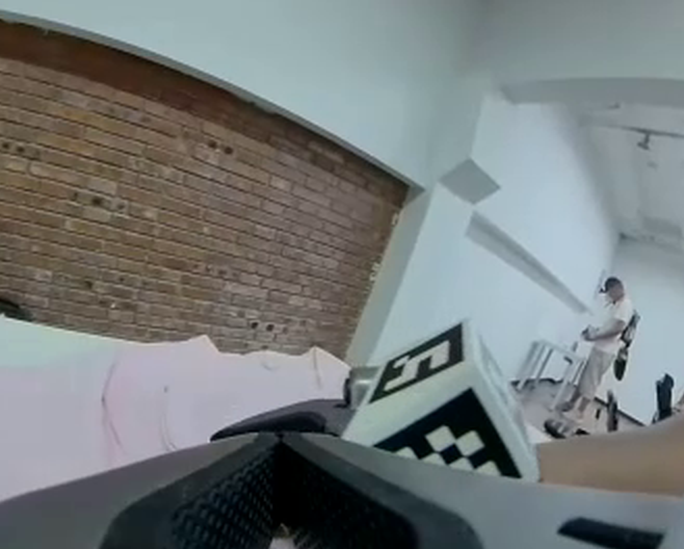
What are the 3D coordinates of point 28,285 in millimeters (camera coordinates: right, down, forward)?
(-1212, 37, 850)

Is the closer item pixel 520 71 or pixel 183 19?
pixel 183 19

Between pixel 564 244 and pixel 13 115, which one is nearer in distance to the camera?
pixel 13 115

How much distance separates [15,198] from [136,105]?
1.934 feet

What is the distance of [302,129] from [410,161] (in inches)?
23.96

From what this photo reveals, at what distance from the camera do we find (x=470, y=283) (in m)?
2.57

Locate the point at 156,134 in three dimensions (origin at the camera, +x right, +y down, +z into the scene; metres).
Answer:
(-0.696, -0.562, 1.025)

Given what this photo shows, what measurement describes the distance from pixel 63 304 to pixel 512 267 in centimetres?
338.6

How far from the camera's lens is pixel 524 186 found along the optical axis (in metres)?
2.48

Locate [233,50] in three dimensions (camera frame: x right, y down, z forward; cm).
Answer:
(-36.9, -85.3, 99.4)

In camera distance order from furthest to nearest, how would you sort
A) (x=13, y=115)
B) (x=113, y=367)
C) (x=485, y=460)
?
(x=13, y=115) → (x=113, y=367) → (x=485, y=460)

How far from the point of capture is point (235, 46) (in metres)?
0.99

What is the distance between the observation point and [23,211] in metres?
0.78

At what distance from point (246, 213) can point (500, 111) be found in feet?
4.96

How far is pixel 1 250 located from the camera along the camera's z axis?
0.76 meters

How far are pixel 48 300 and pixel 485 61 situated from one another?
2.56 metres

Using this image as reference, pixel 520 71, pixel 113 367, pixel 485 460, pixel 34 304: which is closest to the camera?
pixel 485 460

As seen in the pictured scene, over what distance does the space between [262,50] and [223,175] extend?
0.53 meters

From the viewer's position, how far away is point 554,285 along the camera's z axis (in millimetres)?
3742

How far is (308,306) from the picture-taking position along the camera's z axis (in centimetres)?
168.9

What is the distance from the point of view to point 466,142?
62.91 inches

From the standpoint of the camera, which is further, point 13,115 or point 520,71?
point 520,71

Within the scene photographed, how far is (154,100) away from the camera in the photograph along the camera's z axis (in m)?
0.98
